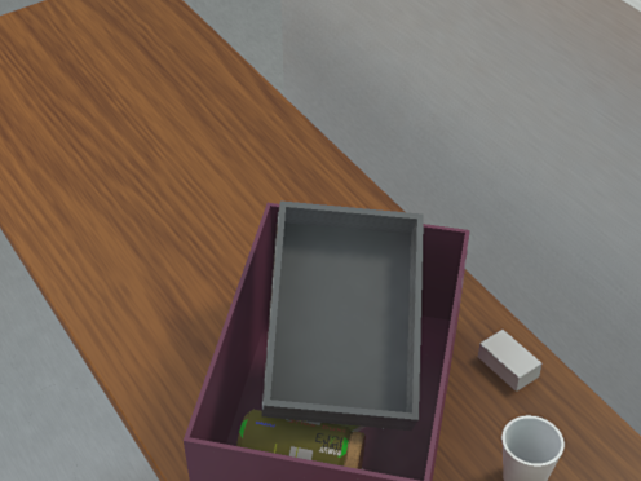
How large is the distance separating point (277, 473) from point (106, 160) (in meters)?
0.754

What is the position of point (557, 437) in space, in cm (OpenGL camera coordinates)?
(27.1, -22.6, -126.6)

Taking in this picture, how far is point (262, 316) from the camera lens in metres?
1.460

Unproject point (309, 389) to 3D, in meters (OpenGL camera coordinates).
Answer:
(-0.012, -0.171, -1.240)

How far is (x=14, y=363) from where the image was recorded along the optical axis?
263.5cm

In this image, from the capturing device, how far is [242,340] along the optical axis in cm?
134.9

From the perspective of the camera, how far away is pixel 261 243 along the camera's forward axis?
1383 millimetres

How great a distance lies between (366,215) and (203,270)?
0.352 m

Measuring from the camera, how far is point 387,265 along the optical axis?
1.314 m

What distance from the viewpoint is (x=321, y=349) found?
4.139 feet

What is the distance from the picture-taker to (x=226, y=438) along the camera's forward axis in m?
1.340

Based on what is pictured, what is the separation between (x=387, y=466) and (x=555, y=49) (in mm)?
741

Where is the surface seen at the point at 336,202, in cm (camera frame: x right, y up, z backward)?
(2.4, 5.8, -165.8)

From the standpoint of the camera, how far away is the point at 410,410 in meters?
1.210

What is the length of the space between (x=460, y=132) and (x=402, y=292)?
0.785 meters

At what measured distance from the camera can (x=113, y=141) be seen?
1766mm
